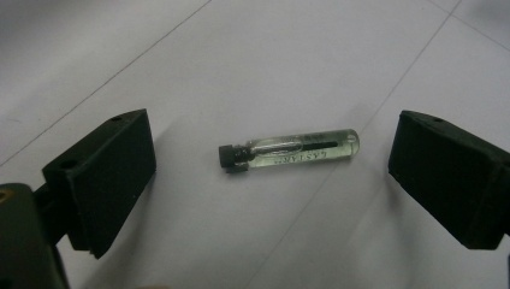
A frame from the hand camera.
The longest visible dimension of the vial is 5.3 centimetres.
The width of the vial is 1.0 centimetres.
